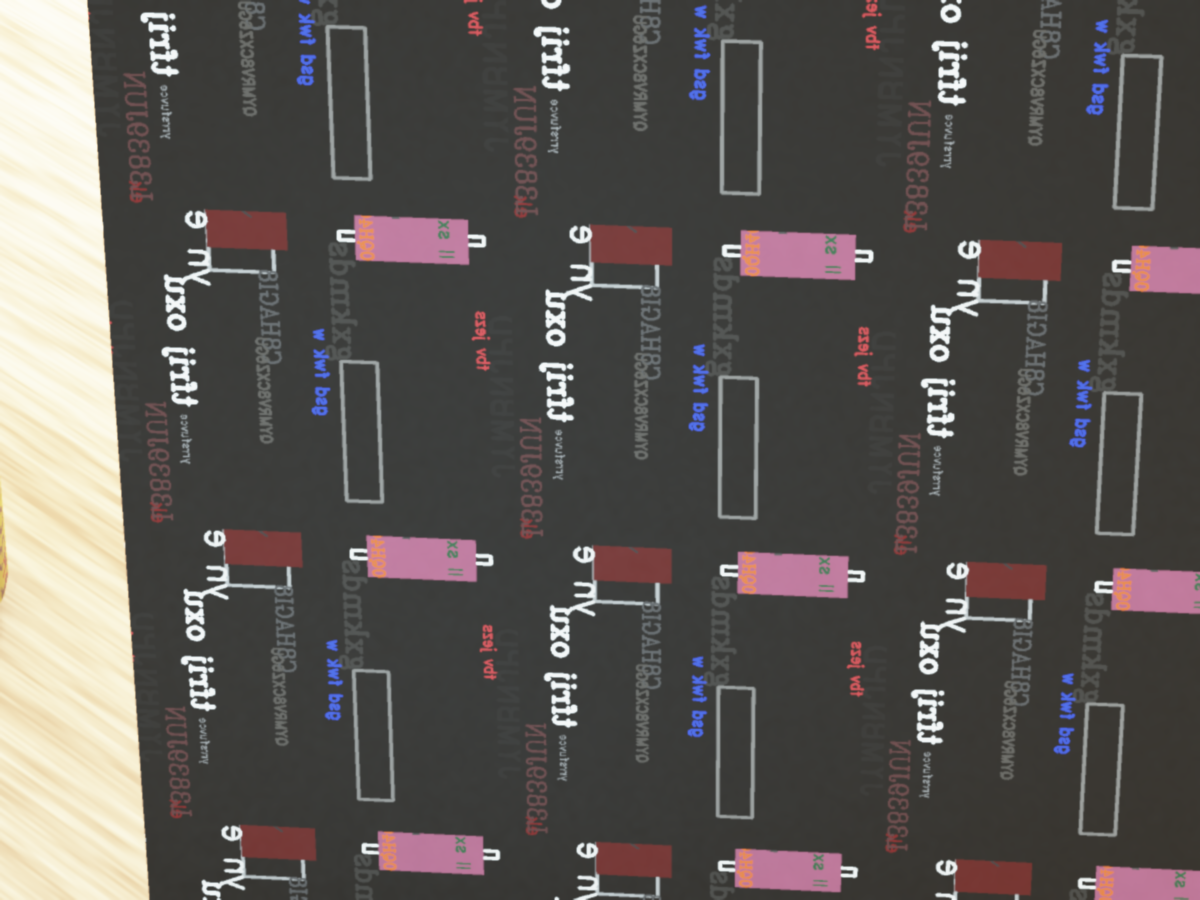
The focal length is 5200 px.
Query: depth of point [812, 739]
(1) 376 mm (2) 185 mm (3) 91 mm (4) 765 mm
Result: 4
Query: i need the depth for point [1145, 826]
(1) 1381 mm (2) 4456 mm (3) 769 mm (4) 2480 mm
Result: 3
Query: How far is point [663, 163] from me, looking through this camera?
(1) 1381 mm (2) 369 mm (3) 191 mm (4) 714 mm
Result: 4
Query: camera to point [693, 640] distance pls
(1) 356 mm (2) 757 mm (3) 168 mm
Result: 2
